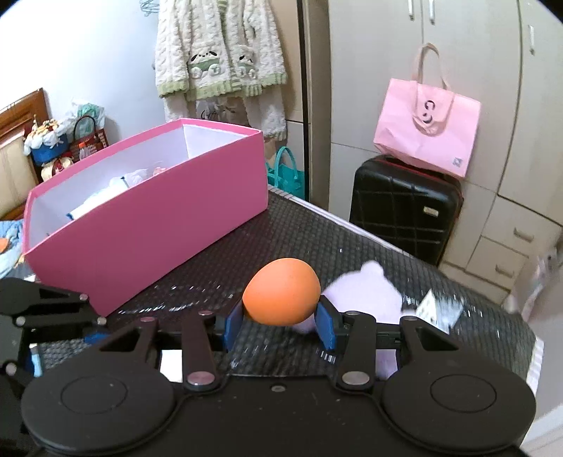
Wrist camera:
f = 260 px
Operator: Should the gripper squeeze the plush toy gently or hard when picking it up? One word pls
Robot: Gently
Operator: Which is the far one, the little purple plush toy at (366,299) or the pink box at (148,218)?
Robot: The pink box.
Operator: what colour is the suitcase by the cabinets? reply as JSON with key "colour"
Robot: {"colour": "black"}
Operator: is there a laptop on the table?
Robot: No, there's no laptop on the table.
